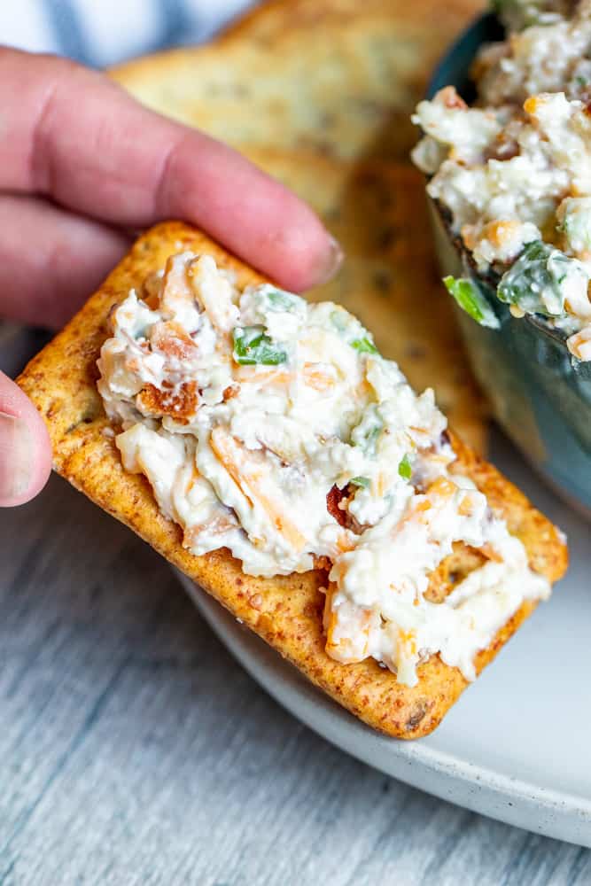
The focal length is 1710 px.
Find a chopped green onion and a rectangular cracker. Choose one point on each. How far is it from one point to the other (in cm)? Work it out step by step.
Chopped green onion: at (471, 300), depth ≈ 20.9 cm
Rectangular cracker: at (221, 571), depth ≈ 19.9 cm
Gap across the image ≈ 4.4 cm
Depth gap = 20.9 − 19.9 = 1.0 cm
Distance = √(gap across the image² + depth gap²) = √(4.4² + 1.0²) = 4.5 cm
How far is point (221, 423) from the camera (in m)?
0.194
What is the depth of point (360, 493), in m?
0.195
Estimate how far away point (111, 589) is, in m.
0.245
